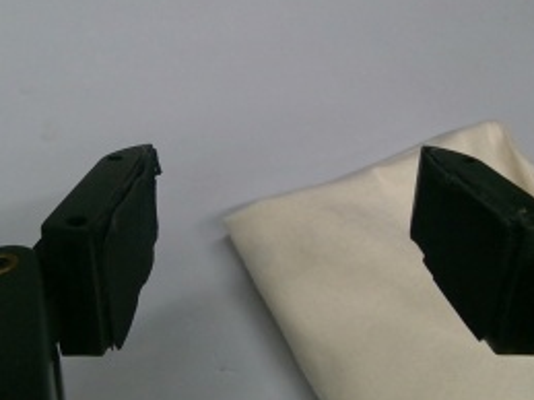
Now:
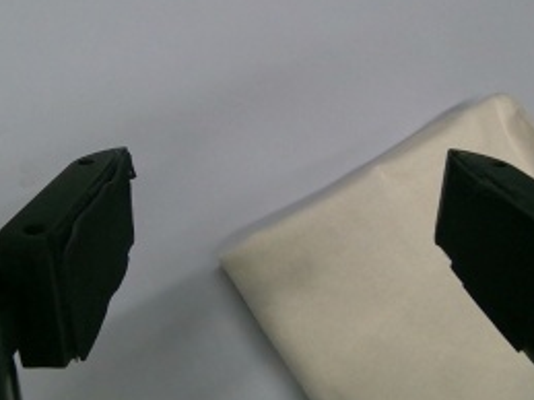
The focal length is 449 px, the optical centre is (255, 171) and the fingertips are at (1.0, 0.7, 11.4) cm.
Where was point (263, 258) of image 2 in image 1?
[267, 232]
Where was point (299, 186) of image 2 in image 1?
[305, 175]
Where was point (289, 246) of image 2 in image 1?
[292, 226]
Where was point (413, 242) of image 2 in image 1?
[403, 234]
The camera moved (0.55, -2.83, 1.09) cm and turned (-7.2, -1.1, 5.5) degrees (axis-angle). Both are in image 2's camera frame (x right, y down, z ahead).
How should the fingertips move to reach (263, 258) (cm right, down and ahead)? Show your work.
Same point in image 1: (267, 232)
Lens distortion: small
Without the rotation = (267, 232) rotated by (7.2, 1.1, -5.5) degrees = (279, 173)
Disparity in y = 173 - 258 = -85 px
Pixels from centre = 173 - 171 = 2 px
Depth = (focal length * move down - pixels from centre * move ahead) / disparity = (449 * (-2.83) - 2 * 1.09) / (-85) = (-1270.67 - 2.18) / (-85) = -1272.85 / (-85) = 15.0 cm
Right of the camera = (x - centre x) * depth / focal length = (263 - 255) * 15.0 / 449 = 0.3 cm
Down from the camera = (y - centre y) * depth / focal length = (258 - 171) * 15.0 / 449 = 2.9 cm
From the fingertips = (right, down, depth) - fingertips = (0.3, 2.9, 15.0) - (1.0, 0.7, 11.4) = (-0.7, 2.2, 3.6) cm
Between the fingers? no
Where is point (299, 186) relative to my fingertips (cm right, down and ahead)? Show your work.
Same point in image 1: (305, 175)
Lens distortion: small
Without the rotation = (305, 175) rotated by (7.2, 1.1, -5.5) degrees = (312, 113)
Disparity in y = 113 - 186 = -73 px
Pixels from centre = 113 - 171 = -58 px
Depth = (focal length * move down - pixels from centre * move ahead) / disparity = (449 * (-2.83) - (-58) * 1.09) / (-73) = (-1270.67 - (-63.22)) / (-73) = -1207.45 / (-73) = 16.5 cm
Right of the camera = (x - centre x) * depth / focal length = (299 - 255) * 16.5 / 449 = 1.6 cm
Down from the camera = (y - centre y) * depth / focal length = (186 - 171) * 16.5 / 449 = 0.6 cm
From the fingertips = (right, down, depth) - fingertips = (1.6, 0.6, 16.5) - (1.0, 0.7, 11.4) = (0.6, -0.1, 5.1) cm
Between the fingers? no
